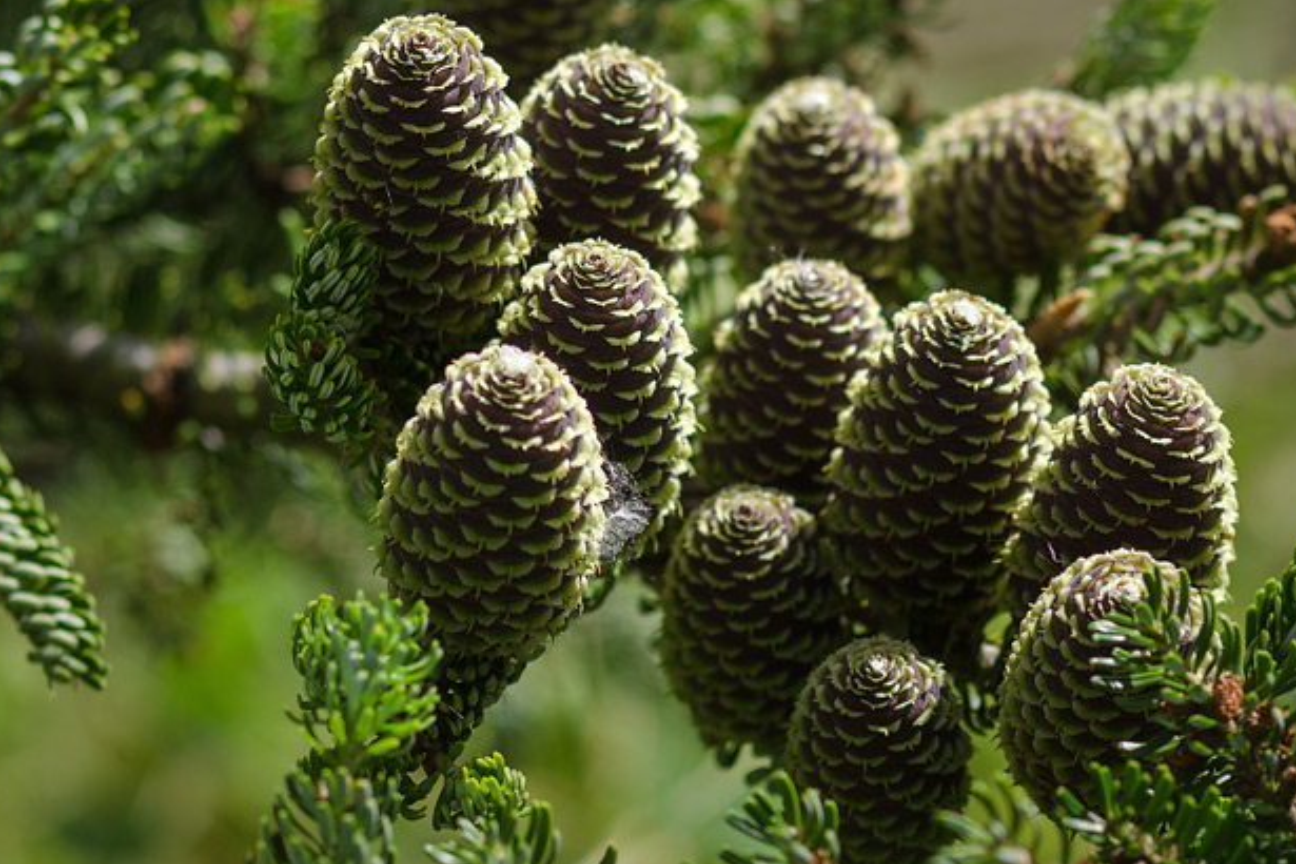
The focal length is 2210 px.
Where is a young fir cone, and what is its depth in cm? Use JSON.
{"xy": [938, 462], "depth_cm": 33.4}
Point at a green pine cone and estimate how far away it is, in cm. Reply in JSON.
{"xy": [430, 178], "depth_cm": 33.0}
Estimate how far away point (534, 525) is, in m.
0.308
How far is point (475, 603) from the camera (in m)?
0.314
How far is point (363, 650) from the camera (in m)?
0.296
